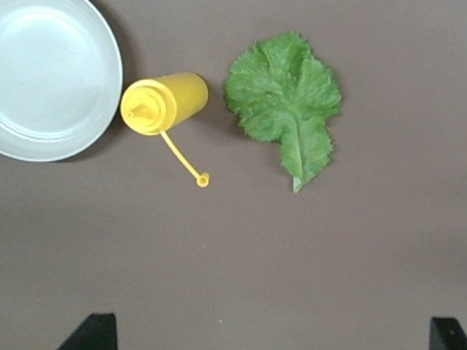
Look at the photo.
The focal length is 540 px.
Shifting my gaze from the green lettuce leaf to the yellow squeeze bottle located at (161, 102) in this shot, do my eyes move left or right?
left

Scanning the photo from the right edge inward, does the green lettuce leaf show up later than the yellow squeeze bottle located at (161, 102)?
no

